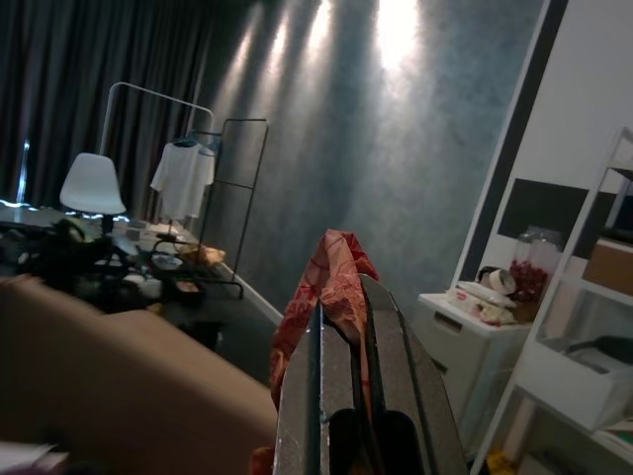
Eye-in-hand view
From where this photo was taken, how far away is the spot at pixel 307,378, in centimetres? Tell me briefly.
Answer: Seen from the camera, the spot at pixel 307,378 lies at a depth of 7.1 centimetres.
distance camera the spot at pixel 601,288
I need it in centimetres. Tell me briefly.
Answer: The spot at pixel 601,288 appears at a camera distance of 100.5 centimetres.
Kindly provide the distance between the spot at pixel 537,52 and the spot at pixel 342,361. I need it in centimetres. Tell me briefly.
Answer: distance from the spot at pixel 537,52 to the spot at pixel 342,361 is roughly 176.2 centimetres
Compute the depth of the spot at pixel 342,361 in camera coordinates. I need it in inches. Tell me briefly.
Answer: The spot at pixel 342,361 sits 2.9 inches from the camera.
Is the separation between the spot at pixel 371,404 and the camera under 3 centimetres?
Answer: no
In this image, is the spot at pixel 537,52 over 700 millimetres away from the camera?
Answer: yes
